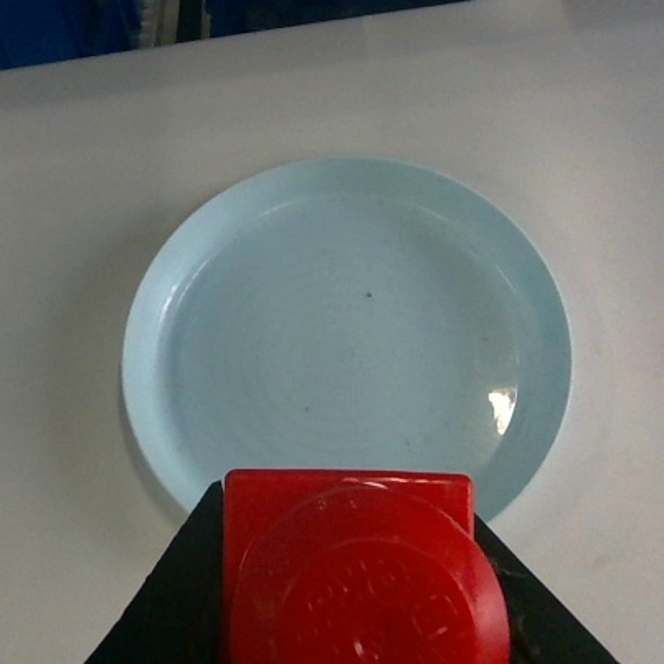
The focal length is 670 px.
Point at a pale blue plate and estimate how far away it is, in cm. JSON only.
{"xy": [347, 314], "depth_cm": 29.5}
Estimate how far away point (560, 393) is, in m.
0.261
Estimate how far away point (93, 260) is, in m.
0.327
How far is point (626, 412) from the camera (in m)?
0.266
